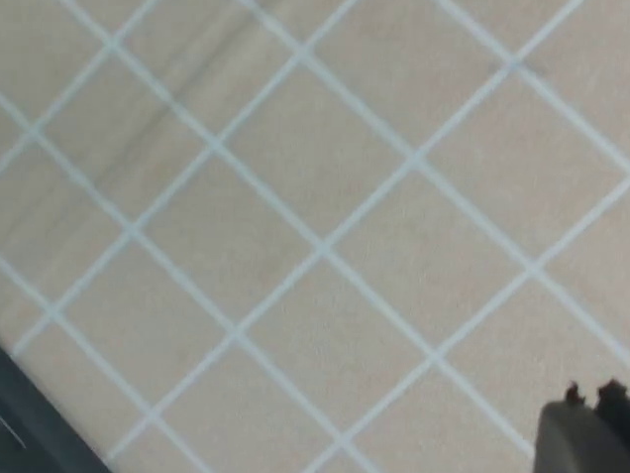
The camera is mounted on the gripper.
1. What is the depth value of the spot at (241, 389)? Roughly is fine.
About 29 centimetres from the camera.
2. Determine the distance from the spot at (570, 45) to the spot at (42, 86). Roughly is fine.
Best guess: 17 centimetres.
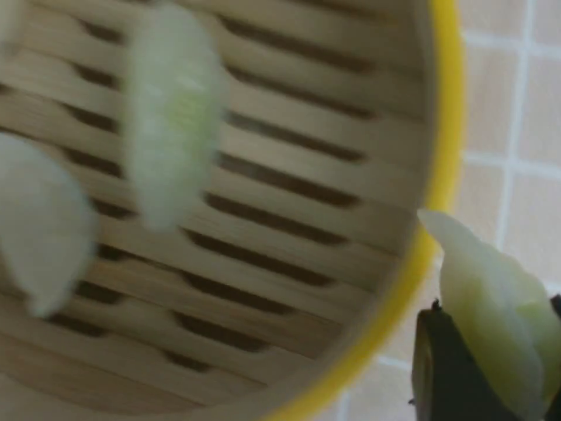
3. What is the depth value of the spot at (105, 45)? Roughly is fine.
About 17 centimetres from the camera.
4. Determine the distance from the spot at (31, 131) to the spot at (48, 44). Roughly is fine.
Best guess: 3 centimetres.
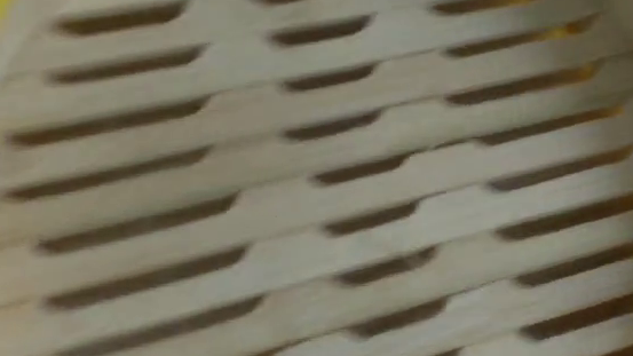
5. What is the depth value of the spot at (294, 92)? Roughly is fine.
About 29 centimetres from the camera.
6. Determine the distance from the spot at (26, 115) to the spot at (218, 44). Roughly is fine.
Best guess: 6 centimetres.
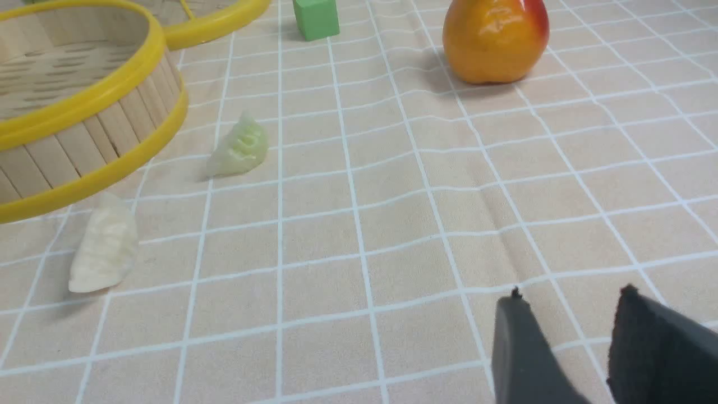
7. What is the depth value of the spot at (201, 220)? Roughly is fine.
About 33 centimetres from the camera.
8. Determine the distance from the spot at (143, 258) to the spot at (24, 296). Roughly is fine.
Best guess: 7 centimetres.
